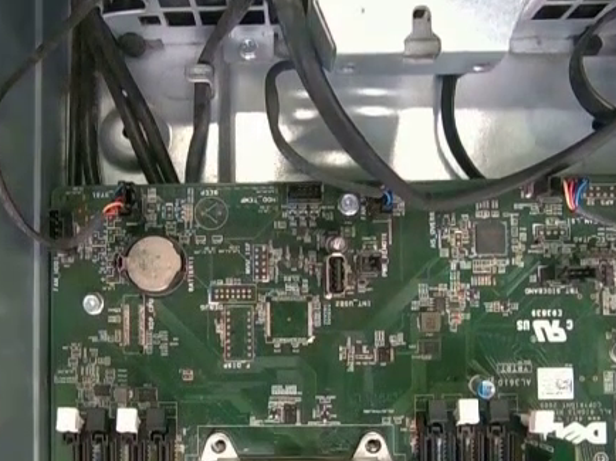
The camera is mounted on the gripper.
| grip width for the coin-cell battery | 2.2 centimeters |
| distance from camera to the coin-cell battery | 20.2 centimeters |
